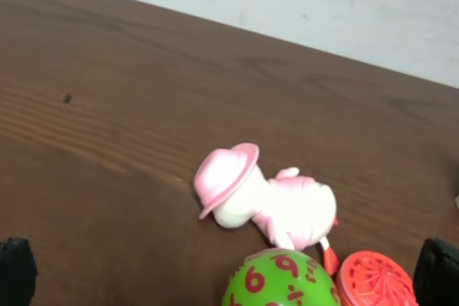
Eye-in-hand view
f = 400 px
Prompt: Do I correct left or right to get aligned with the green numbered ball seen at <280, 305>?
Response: Right, judging by the image.

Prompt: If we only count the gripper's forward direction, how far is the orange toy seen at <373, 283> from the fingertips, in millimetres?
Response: Approx. 120 millimetres.

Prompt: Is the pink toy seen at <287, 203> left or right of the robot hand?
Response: Right, I think.

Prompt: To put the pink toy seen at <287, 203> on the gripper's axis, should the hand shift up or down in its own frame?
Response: To aim directly at the pink toy seen at <287, 203>, the end effector must shift, in its own frame, down.

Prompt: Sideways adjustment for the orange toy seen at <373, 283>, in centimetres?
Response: Probably 10.4 centimetres right.

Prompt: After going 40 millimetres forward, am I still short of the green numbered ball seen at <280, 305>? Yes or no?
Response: yes

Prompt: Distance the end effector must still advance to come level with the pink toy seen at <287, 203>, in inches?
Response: Looks like 6.3 inches.

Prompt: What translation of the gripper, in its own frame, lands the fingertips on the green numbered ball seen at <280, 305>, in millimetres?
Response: Move 32 millimetres right, 98 millimetres down and 67 millimetres forward.

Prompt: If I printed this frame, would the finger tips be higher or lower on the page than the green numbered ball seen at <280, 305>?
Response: The finger tips are higher in the frame.

